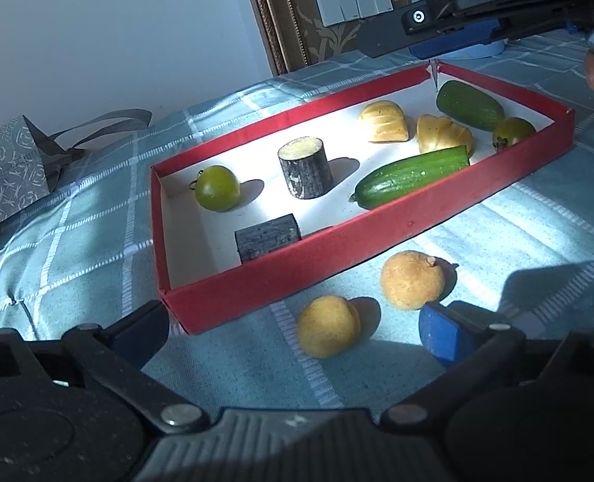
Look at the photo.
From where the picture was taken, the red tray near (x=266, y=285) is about 7.7 inches away.
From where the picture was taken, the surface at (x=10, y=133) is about 15.0 inches away.
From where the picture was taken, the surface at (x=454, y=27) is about 5.1 inches away.
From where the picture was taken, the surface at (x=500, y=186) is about 8.9 inches away.
